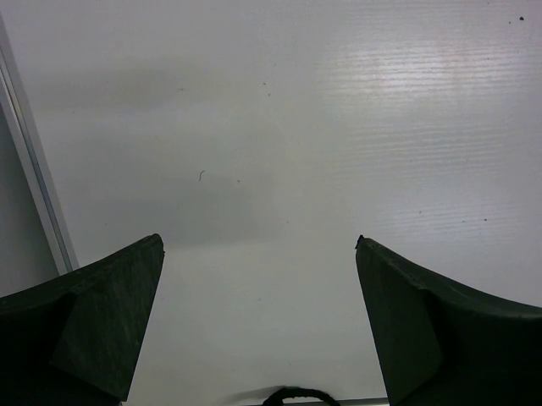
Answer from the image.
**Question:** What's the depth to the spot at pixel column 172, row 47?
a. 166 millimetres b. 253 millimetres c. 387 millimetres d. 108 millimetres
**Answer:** b

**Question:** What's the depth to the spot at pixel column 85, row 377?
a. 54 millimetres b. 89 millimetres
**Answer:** b

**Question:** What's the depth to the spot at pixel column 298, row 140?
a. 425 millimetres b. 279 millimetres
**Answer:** b

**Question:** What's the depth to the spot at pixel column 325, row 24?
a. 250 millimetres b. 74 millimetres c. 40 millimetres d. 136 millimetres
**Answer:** a

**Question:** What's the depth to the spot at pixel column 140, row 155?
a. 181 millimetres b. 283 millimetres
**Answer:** b

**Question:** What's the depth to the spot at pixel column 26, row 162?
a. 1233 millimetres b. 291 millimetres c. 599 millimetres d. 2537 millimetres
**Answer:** b

